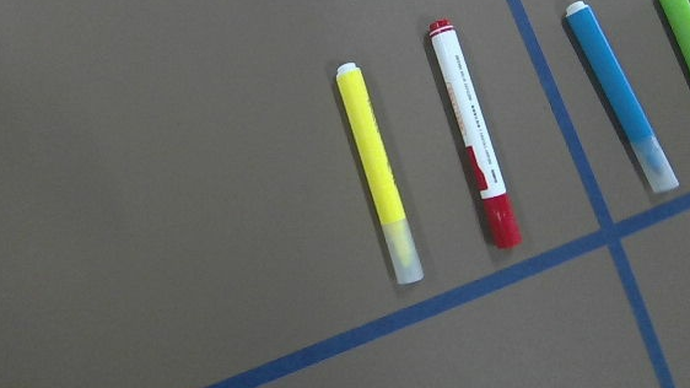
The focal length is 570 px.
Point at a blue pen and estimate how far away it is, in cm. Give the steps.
Pixel: (655, 165)
Edge pixels: (573, 3), (667, 189)
Apparent size = sqrt((667 - 573)^2 + (189 - 3)^2) = 208 px
True size: about 13.3 cm
Depth = focal length * true size / apparent size = 570 * 13.3 / 208 = 36.4 cm
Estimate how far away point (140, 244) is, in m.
0.317
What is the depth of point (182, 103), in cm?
33.4
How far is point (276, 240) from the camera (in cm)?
32.9
